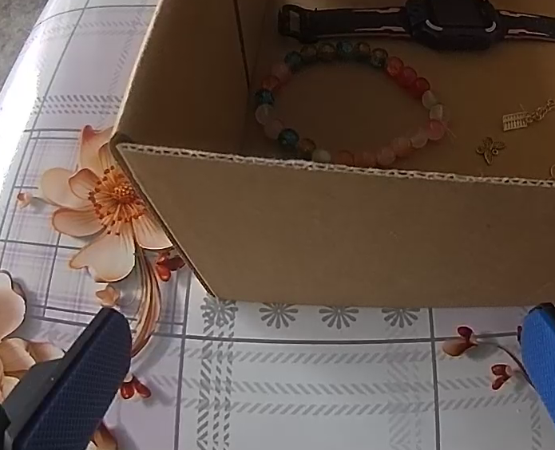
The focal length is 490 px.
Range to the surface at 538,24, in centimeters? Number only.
24.7
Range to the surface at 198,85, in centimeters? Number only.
15.2
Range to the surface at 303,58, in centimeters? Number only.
24.6
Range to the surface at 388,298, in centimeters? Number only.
17.8
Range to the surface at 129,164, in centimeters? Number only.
10.7
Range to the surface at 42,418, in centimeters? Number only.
7.4
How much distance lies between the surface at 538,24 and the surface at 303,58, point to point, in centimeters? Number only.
14.8
